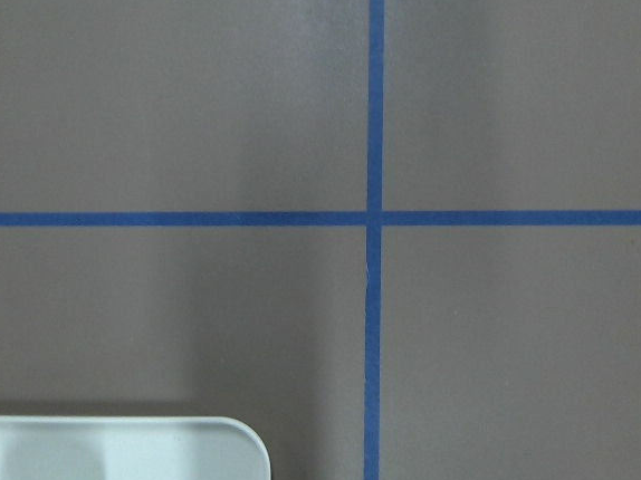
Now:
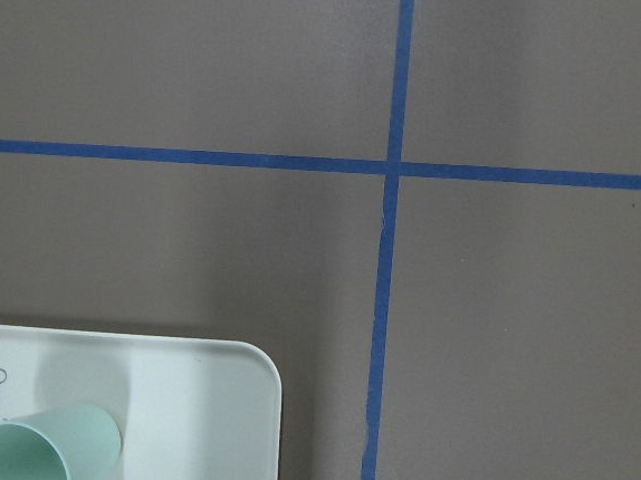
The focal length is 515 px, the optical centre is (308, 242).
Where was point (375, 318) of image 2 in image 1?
[366, 381]
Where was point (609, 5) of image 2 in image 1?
[589, 32]
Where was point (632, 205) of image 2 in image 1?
[629, 243]
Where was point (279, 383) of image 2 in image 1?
[267, 458]
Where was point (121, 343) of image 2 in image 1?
[92, 427]
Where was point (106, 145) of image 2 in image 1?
[64, 211]
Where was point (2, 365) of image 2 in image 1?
out of view
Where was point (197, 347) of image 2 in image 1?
[175, 426]
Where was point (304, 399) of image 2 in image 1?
[296, 473]
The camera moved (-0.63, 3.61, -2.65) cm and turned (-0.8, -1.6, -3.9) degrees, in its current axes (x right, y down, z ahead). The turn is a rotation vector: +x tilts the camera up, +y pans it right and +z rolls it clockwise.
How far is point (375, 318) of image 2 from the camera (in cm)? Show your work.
Same point in image 1: (366, 381)
Lens distortion: small
With the camera's turn undone = (366, 381) rotated by (0.8, 1.6, 3.9) degrees = (371, 378)
Disparity in y = 378 - 318 = 60 px
Pixels from centre = 378 - 242 = 136 px
Depth = (focal length * move down - pixels from centre * move ahead) / disparity = (515 * 3.61 - 136 * (-2.65)) / 60 = (1859.15 - (-360.4)) / 60 = 2219.55 / 60 = 37.0 cm
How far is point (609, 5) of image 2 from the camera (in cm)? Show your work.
Same point in image 1: (589, 32)
Lens distortion: small
With the camera's turn undone = (589, 32) rotated by (0.8, 1.6, 3.9) degrees = (624, 41)
Disparity in y = 41 - 5 = 36 px
Pixels from centre = 41 - 242 = -201 px
Depth = (focal length * move down - pixels from centre * move ahead) / disparity = (515 * 3.61 - (-201) * (-2.65)) / 36 = (1859.15 - 532.65) / 36 = 1326.5 / 36 = 36.8 cm
